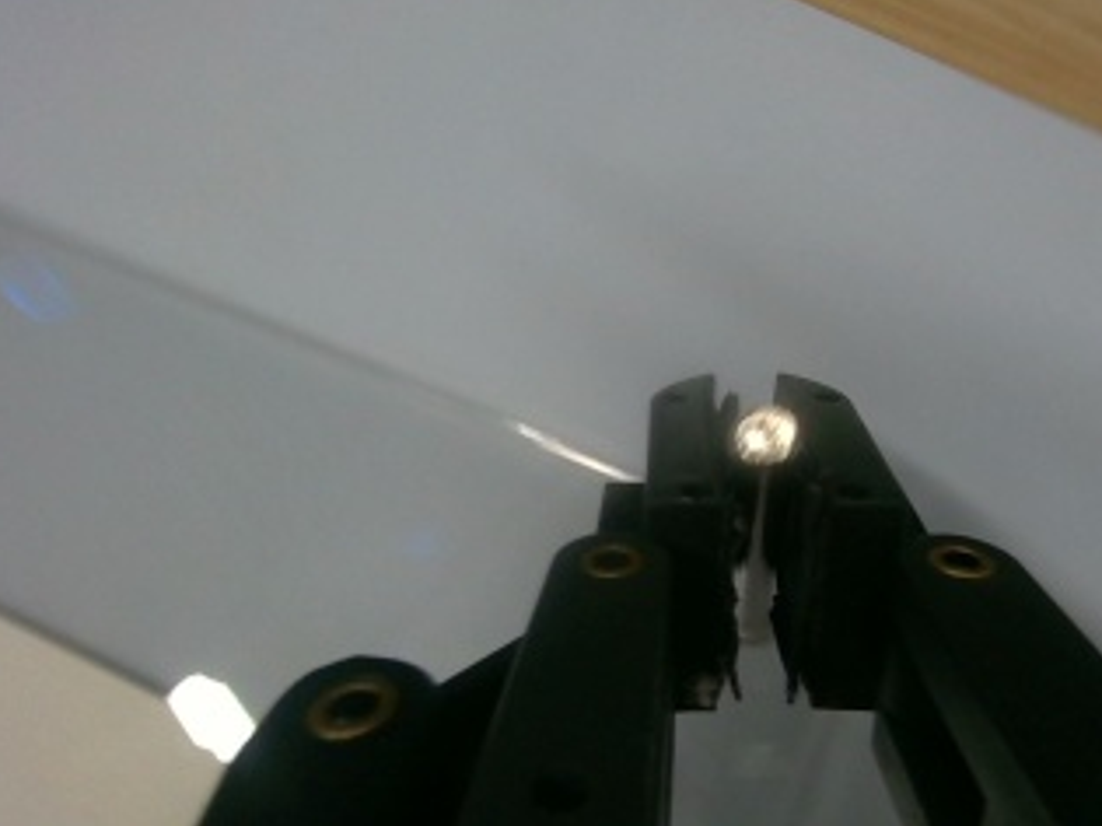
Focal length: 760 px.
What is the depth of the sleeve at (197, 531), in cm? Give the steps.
Real size ≈ 6.9 cm
Opposite edges: (141, 672), (275, 338)
Apparent size = √((275 − 141)² + (672 − 338)²) = 360 px
Depth = focal length × real size / apparent size = 760 × 6.9 / 360 = 14.6 cm
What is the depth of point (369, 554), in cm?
13.8
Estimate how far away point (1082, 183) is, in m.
0.165
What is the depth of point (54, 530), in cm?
14.6
